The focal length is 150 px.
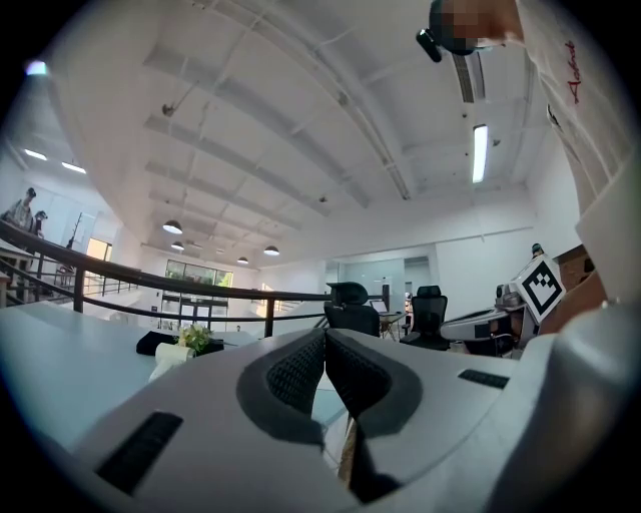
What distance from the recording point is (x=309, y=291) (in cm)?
540.2

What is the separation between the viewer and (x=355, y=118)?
1754 millimetres

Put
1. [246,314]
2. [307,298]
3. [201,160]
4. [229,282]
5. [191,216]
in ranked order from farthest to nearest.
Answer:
1. [246,314]
2. [229,282]
3. [191,216]
4. [201,160]
5. [307,298]

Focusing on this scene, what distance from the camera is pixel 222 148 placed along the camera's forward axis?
2.614m

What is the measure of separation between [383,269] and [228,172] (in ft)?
19.052

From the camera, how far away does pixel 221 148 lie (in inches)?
102.57

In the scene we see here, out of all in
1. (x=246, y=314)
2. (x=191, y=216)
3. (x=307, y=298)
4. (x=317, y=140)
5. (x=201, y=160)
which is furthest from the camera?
(x=246, y=314)

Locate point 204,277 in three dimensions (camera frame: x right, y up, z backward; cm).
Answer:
(-515.3, -106.7, -559.0)

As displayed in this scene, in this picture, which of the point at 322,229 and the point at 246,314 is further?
the point at 246,314

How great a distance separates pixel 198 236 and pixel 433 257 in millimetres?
8984

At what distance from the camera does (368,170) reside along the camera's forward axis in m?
3.086

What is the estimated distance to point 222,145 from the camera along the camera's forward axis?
2.548m

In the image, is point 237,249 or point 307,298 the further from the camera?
point 237,249

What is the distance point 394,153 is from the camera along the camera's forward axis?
230.7 cm

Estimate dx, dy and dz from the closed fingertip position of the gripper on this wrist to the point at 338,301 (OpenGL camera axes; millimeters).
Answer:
(96, -273, -875)

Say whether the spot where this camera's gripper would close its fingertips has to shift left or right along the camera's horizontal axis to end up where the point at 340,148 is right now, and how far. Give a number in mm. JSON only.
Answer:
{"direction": "right", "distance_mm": 338}

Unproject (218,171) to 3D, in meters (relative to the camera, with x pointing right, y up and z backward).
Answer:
(-2.763, 2.159, -3.274)

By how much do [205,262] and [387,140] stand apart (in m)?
7.461

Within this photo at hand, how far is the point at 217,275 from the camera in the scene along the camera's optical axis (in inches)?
233.66

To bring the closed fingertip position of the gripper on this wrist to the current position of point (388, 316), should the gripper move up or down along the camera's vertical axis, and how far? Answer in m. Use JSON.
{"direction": "down", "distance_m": 0.858}

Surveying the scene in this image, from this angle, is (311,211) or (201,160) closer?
(201,160)

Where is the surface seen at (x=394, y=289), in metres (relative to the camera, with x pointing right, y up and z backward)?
(2.534, -1.291, -4.984)

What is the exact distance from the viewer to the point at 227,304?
6.914 meters

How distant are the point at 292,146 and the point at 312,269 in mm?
3992

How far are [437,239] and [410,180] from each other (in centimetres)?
148.7

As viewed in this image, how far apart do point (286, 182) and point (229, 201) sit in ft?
6.500

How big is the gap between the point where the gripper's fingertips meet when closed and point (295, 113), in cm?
301.2
